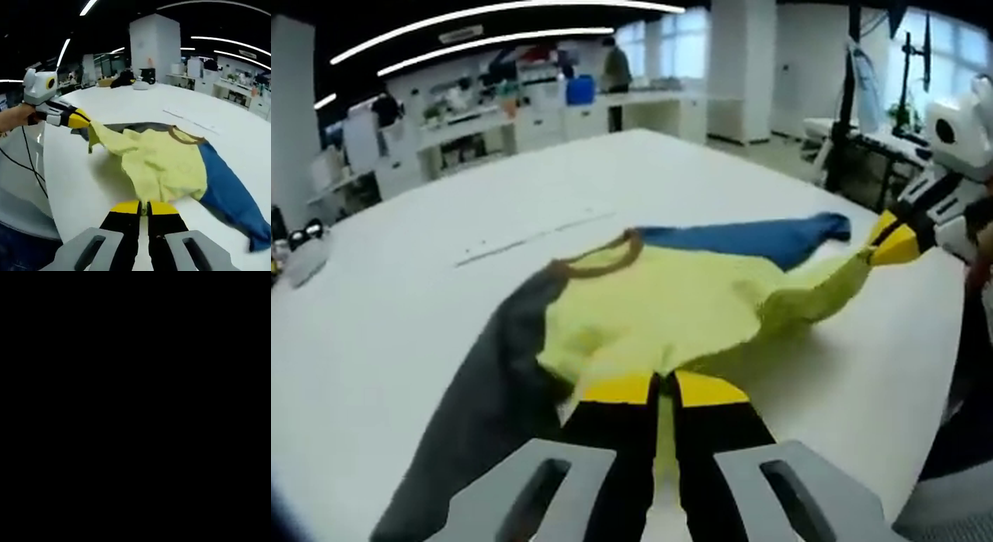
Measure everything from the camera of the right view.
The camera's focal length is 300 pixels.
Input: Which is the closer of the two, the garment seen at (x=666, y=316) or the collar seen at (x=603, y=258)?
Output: It's the garment.
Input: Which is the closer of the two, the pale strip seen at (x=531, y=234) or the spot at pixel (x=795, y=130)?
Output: It's the pale strip seen at (x=531, y=234).
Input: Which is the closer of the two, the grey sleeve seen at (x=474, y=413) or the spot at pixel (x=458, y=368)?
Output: It's the grey sleeve seen at (x=474, y=413).
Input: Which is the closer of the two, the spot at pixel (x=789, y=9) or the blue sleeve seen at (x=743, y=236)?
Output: It's the blue sleeve seen at (x=743, y=236).
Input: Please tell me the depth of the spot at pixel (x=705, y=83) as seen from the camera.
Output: Approximately 384.2 cm.
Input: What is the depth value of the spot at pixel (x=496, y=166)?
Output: Close to 85.8 cm.
